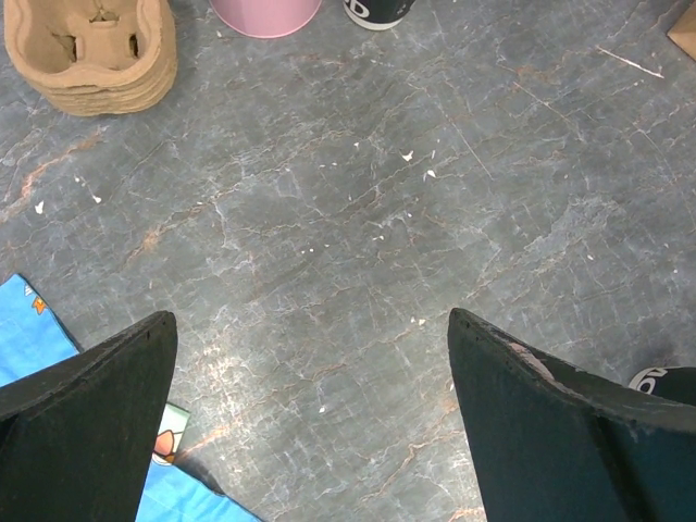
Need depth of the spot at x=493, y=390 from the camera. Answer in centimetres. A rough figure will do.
roughly 11 centimetres

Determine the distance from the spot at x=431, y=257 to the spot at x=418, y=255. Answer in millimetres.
roughly 12 millimetres

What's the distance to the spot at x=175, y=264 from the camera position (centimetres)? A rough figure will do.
roughly 38 centimetres

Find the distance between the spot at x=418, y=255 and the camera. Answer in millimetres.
roughly 410 millimetres

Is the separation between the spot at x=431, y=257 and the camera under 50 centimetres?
yes

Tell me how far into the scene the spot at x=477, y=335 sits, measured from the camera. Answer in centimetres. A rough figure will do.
roughly 13 centimetres

